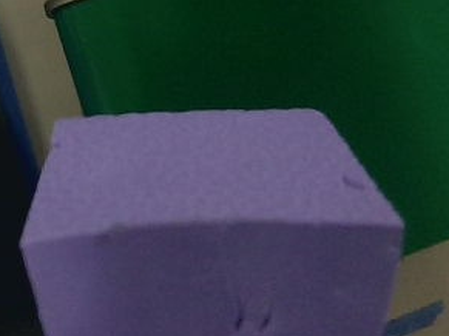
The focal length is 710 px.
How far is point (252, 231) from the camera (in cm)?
11.0
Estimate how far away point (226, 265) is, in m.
0.111
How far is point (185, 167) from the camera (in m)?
0.125
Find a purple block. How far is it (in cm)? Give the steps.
Position in the image: (213, 252)
Edge pixels: (34, 288), (391, 288)
Size in pixels = 391 - 34 = 357 px
True size ≈ 5.6 cm
Distance from the camera = focal length · true size / size in pixels = 710 · 5.6 / 357 = 11.1 cm
